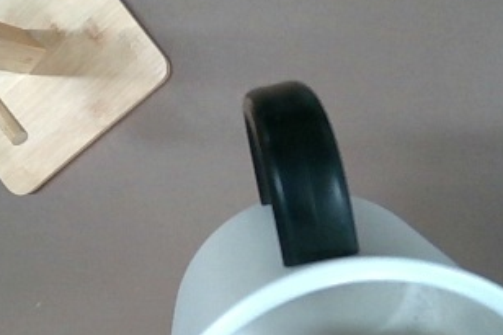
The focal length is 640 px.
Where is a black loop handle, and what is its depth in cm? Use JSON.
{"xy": [301, 177], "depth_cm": 12.9}
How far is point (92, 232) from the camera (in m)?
0.501
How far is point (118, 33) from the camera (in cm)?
46.9
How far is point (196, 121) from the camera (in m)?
0.478
